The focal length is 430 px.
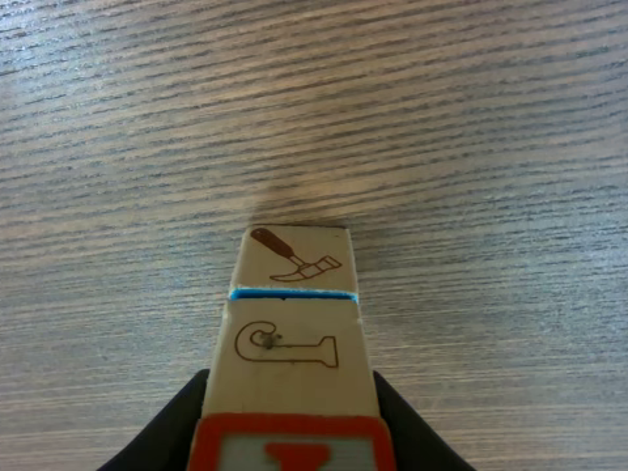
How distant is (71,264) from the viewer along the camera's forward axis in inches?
5.05

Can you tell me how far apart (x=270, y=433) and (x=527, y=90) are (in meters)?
0.095

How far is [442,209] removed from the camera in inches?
4.67

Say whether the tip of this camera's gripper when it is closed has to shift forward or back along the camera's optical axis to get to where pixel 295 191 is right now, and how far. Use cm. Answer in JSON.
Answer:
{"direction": "forward", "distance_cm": 2.1}

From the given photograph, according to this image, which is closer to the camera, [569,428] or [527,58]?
[527,58]

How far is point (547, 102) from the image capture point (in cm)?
10.4

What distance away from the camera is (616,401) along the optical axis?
0.512 ft

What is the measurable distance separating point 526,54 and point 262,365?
90 mm

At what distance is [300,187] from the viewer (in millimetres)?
115

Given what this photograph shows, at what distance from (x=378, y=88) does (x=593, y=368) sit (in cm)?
12.1

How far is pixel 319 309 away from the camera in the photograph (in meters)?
0.091

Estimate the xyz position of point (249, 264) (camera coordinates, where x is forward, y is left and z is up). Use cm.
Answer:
(10.3, 1.6, -0.7)

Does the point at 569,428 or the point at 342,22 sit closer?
the point at 342,22

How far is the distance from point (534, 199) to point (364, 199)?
4.6cm

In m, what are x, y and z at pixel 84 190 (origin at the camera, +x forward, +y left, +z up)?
(0.116, 0.065, 0.013)

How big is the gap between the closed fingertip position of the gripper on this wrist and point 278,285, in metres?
0.023

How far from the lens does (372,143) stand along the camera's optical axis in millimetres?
109

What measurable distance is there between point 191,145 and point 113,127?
0.068 feet

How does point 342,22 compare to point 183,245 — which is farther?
point 183,245

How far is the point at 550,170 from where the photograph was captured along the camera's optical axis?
0.370 feet

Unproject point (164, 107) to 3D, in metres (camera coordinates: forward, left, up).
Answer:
(0.105, 0.038, 0.032)

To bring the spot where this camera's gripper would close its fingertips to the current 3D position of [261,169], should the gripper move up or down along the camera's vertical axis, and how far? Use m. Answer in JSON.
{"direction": "up", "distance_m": 0.052}

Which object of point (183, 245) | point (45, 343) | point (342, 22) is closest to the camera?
point (342, 22)

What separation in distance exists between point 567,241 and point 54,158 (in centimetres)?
14.4

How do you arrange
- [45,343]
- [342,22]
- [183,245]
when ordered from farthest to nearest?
1. [45,343]
2. [183,245]
3. [342,22]

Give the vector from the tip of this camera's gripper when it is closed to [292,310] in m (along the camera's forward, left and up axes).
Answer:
(-0.005, -0.001, 0.019)

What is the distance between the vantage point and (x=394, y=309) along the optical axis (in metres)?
0.136
